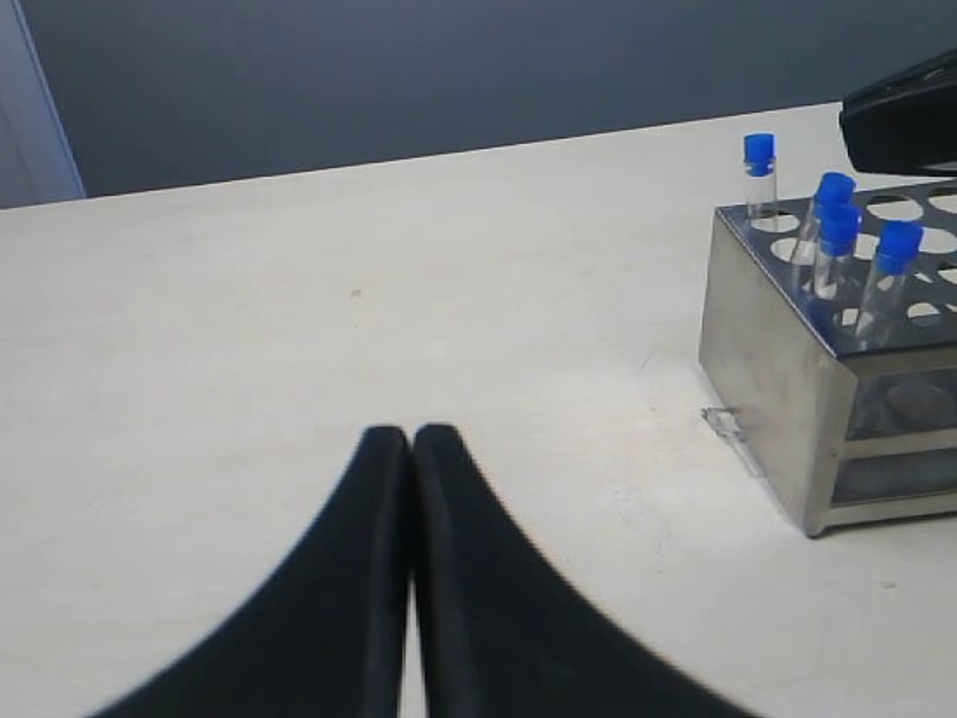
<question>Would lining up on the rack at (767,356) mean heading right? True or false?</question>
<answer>true</answer>
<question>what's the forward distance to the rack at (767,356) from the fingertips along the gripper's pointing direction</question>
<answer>221 mm more.</answer>
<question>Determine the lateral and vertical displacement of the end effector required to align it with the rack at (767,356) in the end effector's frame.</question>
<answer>Move 152 mm right and 90 mm down.</answer>
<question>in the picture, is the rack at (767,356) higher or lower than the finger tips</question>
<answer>In the picture, the rack at (767,356) appears higher than the finger tips.</answer>
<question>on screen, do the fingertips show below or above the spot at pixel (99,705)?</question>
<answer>In the camera image, the fingertips are above the spot at pixel (99,705).</answer>
